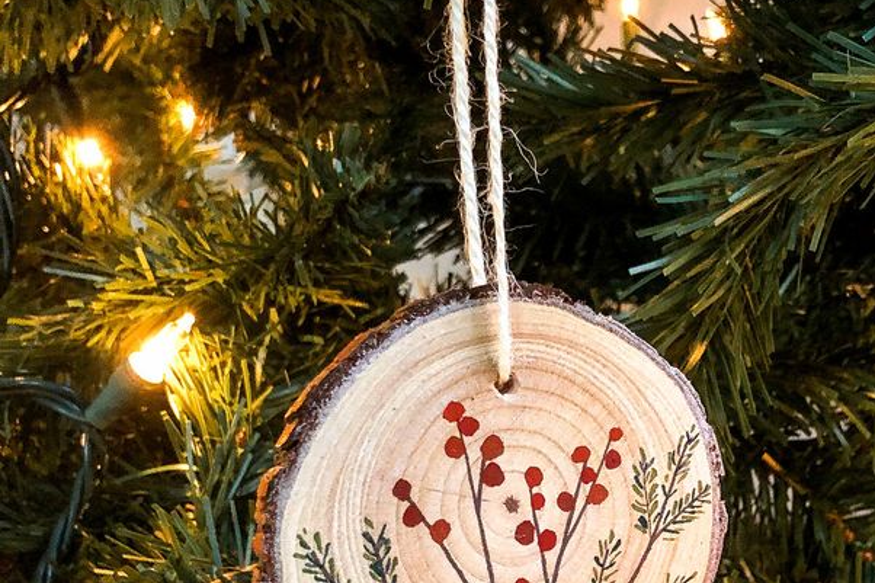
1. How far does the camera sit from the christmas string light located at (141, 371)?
approximately 35 cm
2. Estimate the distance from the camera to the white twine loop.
approximately 28 cm
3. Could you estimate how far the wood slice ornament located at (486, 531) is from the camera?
approximately 29 cm
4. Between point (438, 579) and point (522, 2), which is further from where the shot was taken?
point (522, 2)
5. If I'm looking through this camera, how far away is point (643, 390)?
approximately 30 cm
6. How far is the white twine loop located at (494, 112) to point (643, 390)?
approximately 5 cm
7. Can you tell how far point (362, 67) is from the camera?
approximately 41 cm
